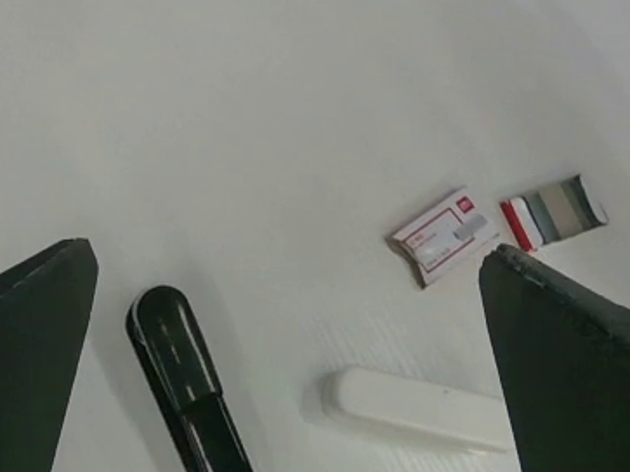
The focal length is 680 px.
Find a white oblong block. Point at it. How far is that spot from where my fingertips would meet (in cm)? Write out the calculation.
Where the fingertips would meet: pixel (284, 262), depth ≈ 14.9 cm
White oblong block: pixel (365, 398), depth ≈ 36.7 cm
Ahead = object depth - fingertip depth = 36.7 - 14.9 = 21.8 cm
Right of the fingertips ≈ 4.5 cm
Down from the fingertips ≈ 10.2 cm
Total distance = √(ahead² + right² + down²) = √(21.8² + 4.5² + 10.2²) = 24.5 cm
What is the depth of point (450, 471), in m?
0.396
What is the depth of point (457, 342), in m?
0.426
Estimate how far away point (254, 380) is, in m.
0.395
